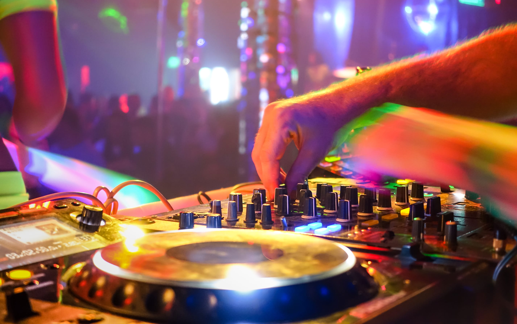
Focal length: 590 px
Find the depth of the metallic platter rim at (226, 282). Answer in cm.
39.0

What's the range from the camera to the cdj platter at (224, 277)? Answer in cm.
39.6

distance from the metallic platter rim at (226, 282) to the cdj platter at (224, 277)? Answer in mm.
7

